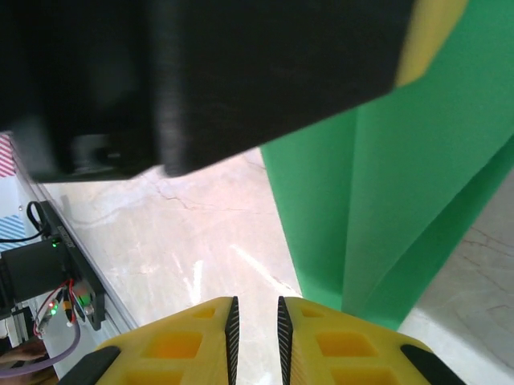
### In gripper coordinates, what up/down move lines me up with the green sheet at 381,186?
Shift 38 millimetres up.

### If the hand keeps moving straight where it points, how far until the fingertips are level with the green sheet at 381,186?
8 millimetres ahead.

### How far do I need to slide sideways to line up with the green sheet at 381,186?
About 32 millimetres to the right.

